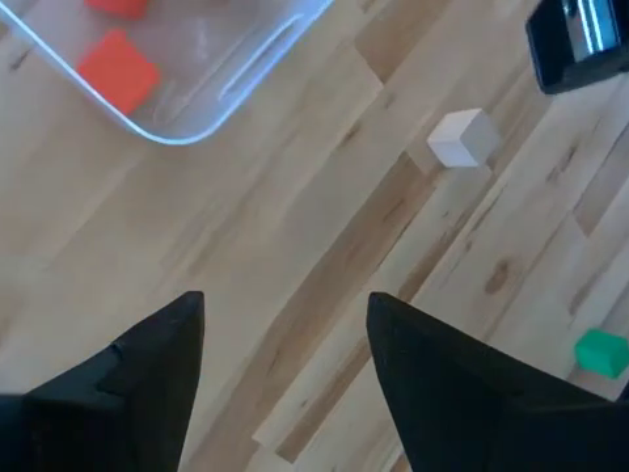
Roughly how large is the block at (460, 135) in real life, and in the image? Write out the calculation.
Real span ≈ 4.3 cm
Edges: (443, 118), (485, 160)
Span in pixels = √((485 − 443)² + (160 − 118)²) = 59 px
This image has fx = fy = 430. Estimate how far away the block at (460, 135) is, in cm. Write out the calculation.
Distance from the camera = focal length × real span / span in pixels = 430 × 4.3 / 59 = 31.3 cm
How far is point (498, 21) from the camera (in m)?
0.328
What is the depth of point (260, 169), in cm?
27.2
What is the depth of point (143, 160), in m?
0.245
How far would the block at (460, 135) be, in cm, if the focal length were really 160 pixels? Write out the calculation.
Distance from the camera = focal length × real span / span in pixels = 160 × 4.3 / 59 = 11.7 cm
